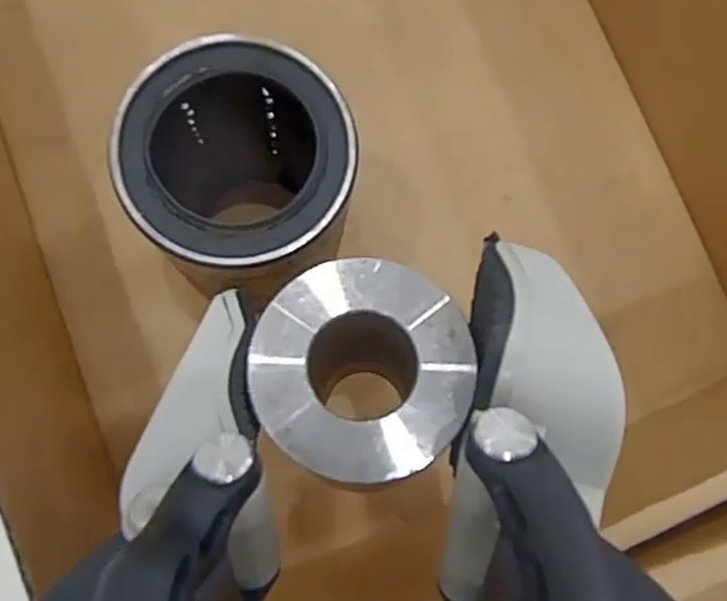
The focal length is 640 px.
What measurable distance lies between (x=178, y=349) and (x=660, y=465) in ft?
0.446

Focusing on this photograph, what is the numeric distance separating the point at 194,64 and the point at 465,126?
101 millimetres

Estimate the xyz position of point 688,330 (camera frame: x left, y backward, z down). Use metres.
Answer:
(-0.105, -0.201, 0.010)

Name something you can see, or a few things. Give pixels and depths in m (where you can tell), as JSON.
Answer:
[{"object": "silver metal ring", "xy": [410, 432]}, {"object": "dark bearing sleeve", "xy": [127, 164], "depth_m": 0.130}]

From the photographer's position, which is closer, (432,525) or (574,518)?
(574,518)

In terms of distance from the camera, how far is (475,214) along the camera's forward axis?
0.665 feet

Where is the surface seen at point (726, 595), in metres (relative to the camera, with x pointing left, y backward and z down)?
(-0.112, -0.189, 0.092)

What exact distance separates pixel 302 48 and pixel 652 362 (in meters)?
0.153

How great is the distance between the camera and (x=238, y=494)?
3.40 inches

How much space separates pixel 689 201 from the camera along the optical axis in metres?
0.204

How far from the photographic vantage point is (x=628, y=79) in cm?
21.2

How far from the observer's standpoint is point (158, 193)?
0.421ft

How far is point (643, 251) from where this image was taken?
0.204 m

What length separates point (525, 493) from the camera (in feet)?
0.268

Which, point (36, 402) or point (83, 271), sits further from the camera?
point (83, 271)

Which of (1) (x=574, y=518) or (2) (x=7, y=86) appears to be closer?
(1) (x=574, y=518)

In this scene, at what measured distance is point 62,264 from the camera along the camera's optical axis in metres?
0.193

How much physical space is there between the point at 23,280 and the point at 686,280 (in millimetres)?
200
